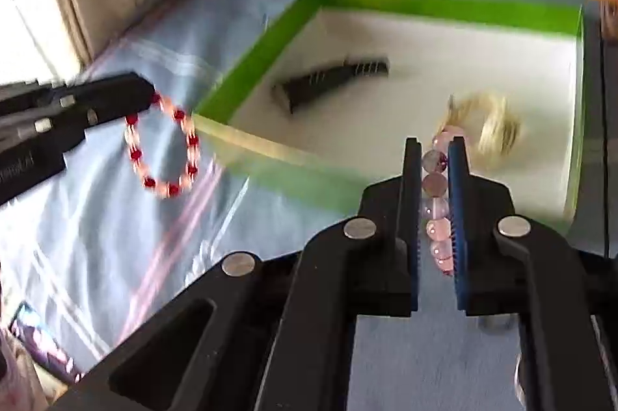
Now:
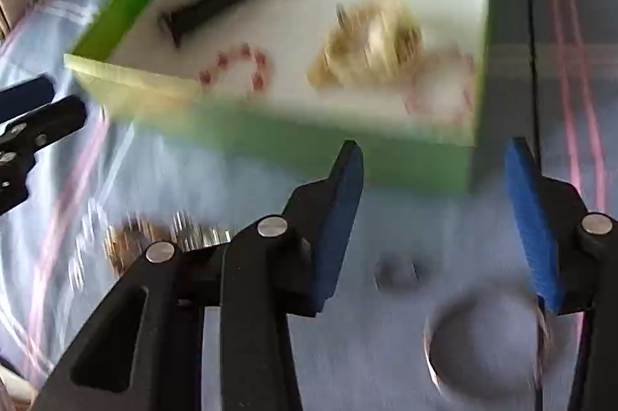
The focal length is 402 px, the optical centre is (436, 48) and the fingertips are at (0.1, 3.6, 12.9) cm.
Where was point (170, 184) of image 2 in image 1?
[289, 237]
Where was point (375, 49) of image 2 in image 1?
[485, 140]
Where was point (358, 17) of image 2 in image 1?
[466, 108]
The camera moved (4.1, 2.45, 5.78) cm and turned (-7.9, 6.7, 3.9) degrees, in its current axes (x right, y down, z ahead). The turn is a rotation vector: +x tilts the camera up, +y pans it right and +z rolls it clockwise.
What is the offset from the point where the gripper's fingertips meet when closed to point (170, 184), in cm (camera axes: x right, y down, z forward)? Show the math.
Same point in image 1: (289, 237)
Lens distortion: too large to triangulate
Depth ~ 20.6 cm
Right of the camera ~ -17.2 cm
Down from the camera ~ 8.8 cm
Offset = (right, down, depth) - fingertips = (-17.2, 8.8, 20.6) - (0.1, 3.6, 12.9) = (-17.3, 5.2, 7.7) cm
Would the fingertips close on that exact spot? no
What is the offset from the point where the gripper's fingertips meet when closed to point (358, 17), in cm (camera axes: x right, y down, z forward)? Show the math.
Same point in image 1: (466, 108)
Lens distortion: small
With the camera's turn undone = (466, 108) rotated by (7.9, -6.7, -3.9) degrees = (421, 51)
Disparity in x = 421 - 358 = 63 px
Pixels from centre = 421 - 436 = -15 px
Depth = (focal length * move right - pixels from centre * move ahead) / disparity = (402 * 4.1 - (-15) * 5.78) / 63 = (1648.2 - (-86.7)) / 63 = 1734.9 / 63 = 27.5 cm
Right of the camera ~ -5.5 cm
Down from the camera ~ -2.2 cm
Offset = (right, down, depth) - fingertips = (-5.5, -2.2, 27.5) - (0.1, 3.6, 12.9) = (-5.6, -5.8, 14.6) cm
Would the fingertips close on that exact spot? no
